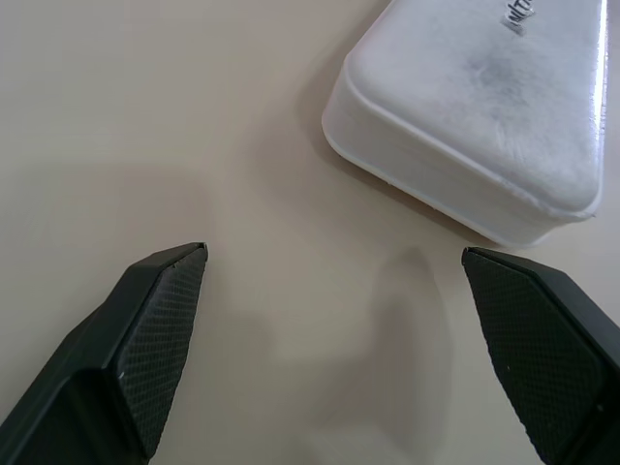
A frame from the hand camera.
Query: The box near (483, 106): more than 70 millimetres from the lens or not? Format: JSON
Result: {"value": true}
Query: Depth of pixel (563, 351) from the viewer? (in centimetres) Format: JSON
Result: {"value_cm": 6.4}
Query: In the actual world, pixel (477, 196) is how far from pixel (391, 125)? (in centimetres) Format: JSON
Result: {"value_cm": 3.4}
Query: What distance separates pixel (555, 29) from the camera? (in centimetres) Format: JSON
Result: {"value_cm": 13.1}
